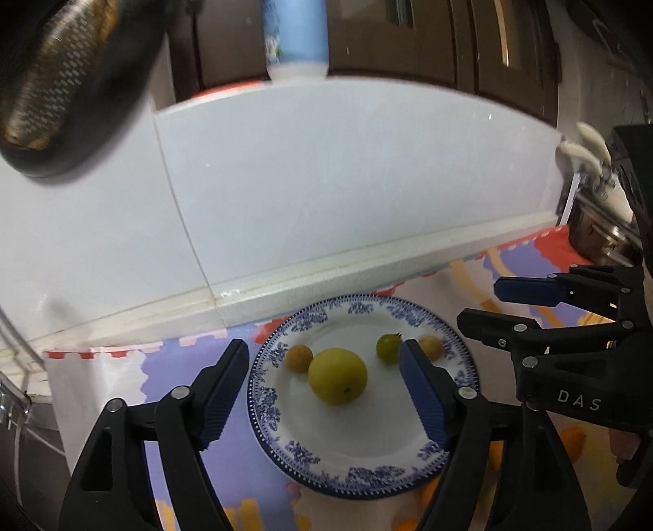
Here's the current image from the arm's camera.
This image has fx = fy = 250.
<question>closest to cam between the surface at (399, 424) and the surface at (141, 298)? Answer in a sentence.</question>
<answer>The surface at (399, 424) sits closer.</answer>
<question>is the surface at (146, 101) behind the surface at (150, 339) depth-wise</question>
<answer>no</answer>
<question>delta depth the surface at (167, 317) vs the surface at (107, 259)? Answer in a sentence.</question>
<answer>The gap is 2.2 in.</answer>
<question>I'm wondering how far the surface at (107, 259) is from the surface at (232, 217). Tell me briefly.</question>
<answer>Close to 5.8 in.</answer>
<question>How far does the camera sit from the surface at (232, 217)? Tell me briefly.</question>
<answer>8.6 in.</answer>
